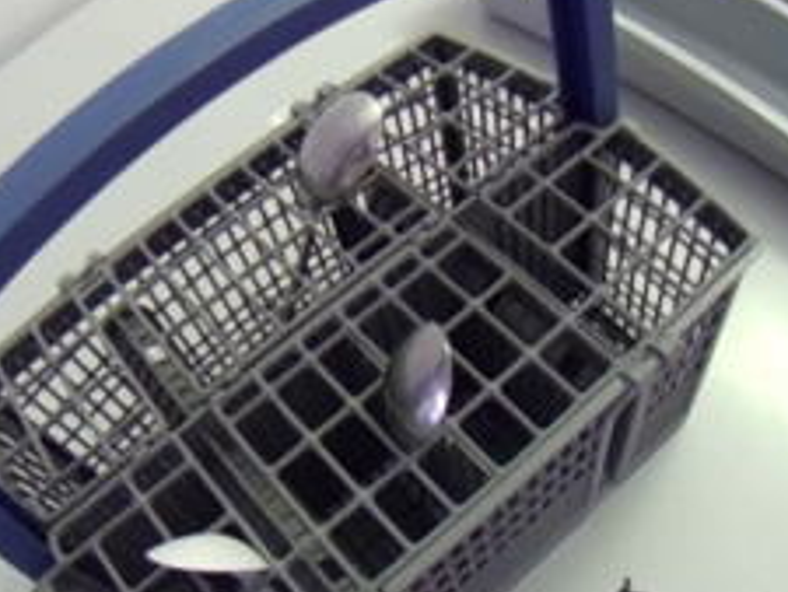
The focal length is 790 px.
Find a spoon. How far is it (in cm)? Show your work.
Location: (422, 373)
Opposite edges: (420, 327), (420, 446)
Apparent size = 446 - 327 = 119 px
Physical size ≈ 2.9 cm
Distance from the camera = focal length × physical size / apparent size = 790 × 2.9 / 119 = 19.3 cm
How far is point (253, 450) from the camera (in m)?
0.212
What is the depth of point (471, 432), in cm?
21.7
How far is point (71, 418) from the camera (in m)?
0.233
